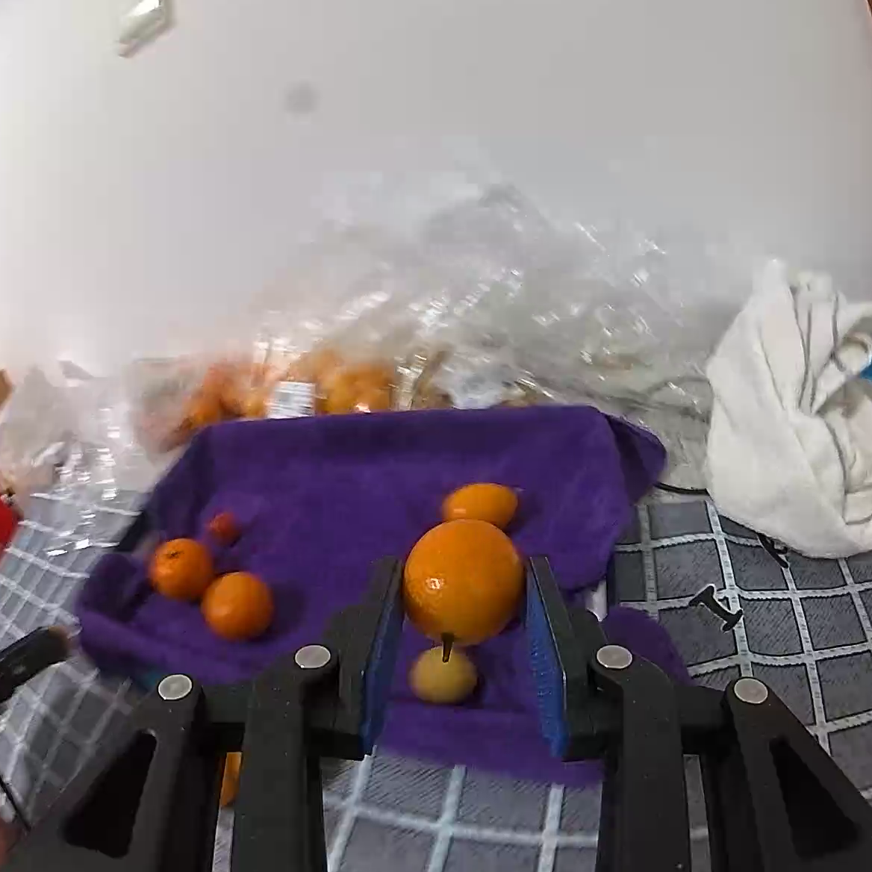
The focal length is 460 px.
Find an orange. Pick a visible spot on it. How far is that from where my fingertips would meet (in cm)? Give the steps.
Where the fingertips would meet: pixel (466, 581), depth: about 12.9 cm
Orange: pixel (463, 572), depth: about 11.0 cm
Ahead = object depth - fingertip depth = 11.0 - 12.9 = -1.9 cm
Right of the fingertips: about -0.1 cm
Down from the fingertips: about -0.8 cm
Straight-line distance = sqrt(ahead^2 + right^2 + down^2) = sqrt((-1.9)^2 + (-0.1)^2 + (-0.8)^2) = 2.1 cm
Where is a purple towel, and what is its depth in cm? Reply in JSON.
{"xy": [327, 496], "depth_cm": 31.4}
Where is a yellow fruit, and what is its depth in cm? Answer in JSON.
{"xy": [435, 681], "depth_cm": 17.6}
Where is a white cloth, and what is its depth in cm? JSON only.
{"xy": [799, 455], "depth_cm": 18.6}
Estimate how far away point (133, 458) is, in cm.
36.6
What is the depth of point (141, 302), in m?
0.480
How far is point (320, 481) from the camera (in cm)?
32.9
